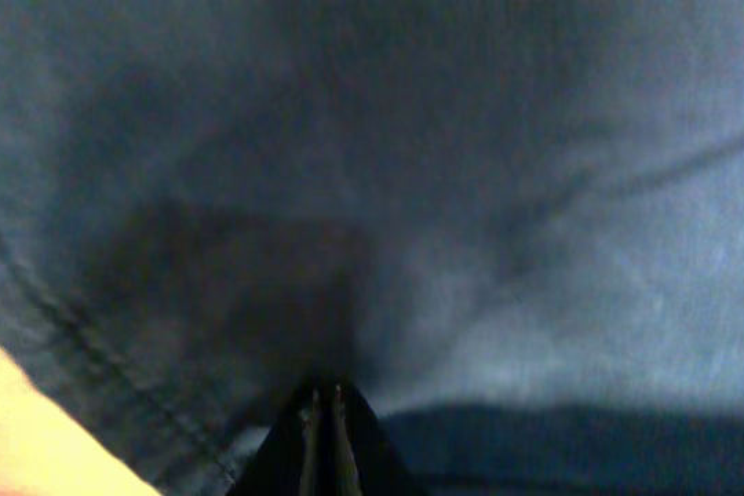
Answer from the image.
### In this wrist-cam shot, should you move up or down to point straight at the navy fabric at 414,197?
Should be up.

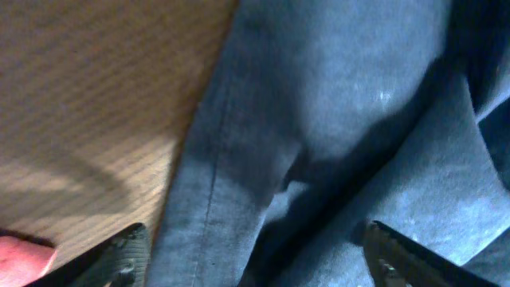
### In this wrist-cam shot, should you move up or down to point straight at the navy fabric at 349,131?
Should be up.

